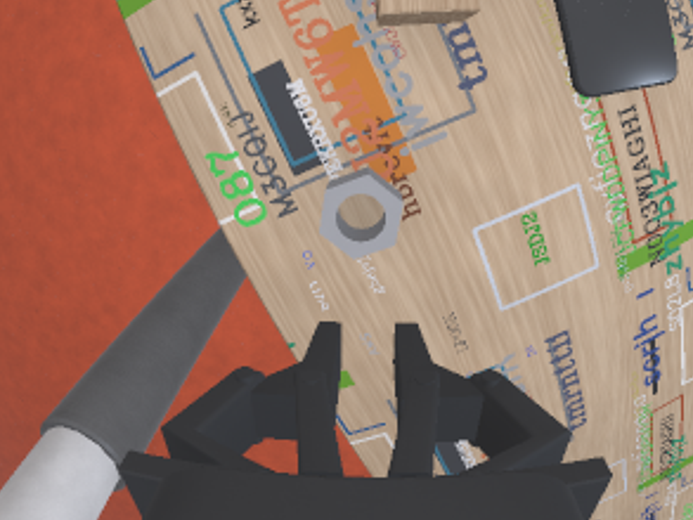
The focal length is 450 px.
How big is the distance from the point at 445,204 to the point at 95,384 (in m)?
0.330

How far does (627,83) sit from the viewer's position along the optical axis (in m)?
0.193

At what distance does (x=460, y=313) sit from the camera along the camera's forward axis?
259 millimetres

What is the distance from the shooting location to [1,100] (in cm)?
96.6

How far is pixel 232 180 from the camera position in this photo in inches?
9.23

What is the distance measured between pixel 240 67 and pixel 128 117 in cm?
94.0

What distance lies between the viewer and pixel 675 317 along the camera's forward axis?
0.256 metres

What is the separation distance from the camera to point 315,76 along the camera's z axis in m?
0.211

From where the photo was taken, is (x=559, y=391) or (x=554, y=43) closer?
(x=554, y=43)

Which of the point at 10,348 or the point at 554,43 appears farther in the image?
the point at 10,348

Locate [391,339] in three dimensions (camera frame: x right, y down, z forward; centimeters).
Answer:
(2.7, 4.8, 26.7)

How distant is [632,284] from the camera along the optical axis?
0.247m

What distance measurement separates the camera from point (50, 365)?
4.308 feet

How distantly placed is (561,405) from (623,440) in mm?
89

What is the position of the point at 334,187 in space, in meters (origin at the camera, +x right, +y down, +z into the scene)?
(-0.006, -0.035, 0.212)

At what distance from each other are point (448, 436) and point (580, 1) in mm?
213

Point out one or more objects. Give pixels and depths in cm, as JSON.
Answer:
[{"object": "nut", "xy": [353, 235], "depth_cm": 23.0}]
